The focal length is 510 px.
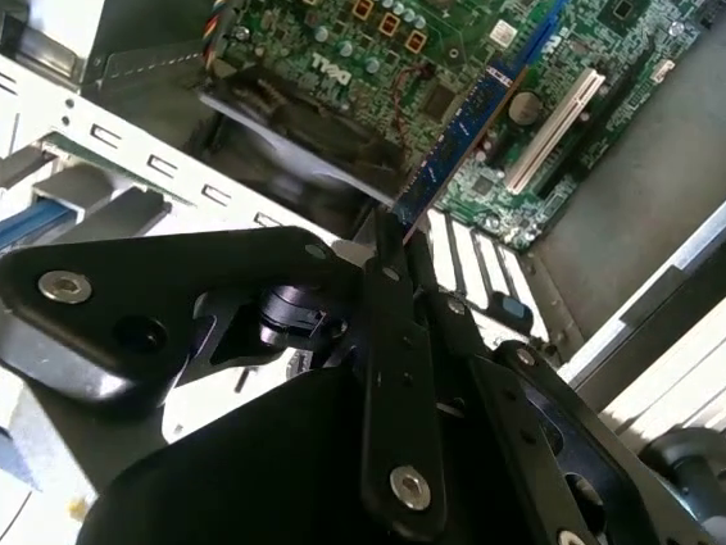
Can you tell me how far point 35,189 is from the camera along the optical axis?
1.106 feet

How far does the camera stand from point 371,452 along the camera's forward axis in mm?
66

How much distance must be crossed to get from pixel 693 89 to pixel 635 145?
4.2 cm

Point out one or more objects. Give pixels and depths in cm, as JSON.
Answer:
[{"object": "green motherboard", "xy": [385, 33], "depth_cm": 30.4}]

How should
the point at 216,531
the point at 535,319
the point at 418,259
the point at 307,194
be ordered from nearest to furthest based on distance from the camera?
the point at 216,531
the point at 418,259
the point at 307,194
the point at 535,319

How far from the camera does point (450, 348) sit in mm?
107

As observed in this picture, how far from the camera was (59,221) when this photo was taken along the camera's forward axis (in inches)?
13.34

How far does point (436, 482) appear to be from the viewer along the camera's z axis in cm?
6.6

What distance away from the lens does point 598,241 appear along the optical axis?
0.299 meters

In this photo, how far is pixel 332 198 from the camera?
21.1 centimetres

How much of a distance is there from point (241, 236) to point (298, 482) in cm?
5.3

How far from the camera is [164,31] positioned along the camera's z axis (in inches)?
9.36

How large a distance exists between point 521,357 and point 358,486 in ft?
0.208

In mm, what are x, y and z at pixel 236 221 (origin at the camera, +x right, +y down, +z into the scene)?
(-49, -20, 198)

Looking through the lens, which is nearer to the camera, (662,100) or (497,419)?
(497,419)

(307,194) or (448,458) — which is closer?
(448,458)

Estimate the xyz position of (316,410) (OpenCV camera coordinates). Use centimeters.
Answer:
(-0.7, 2.1, 7.8)

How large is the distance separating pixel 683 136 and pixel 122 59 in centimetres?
28.3
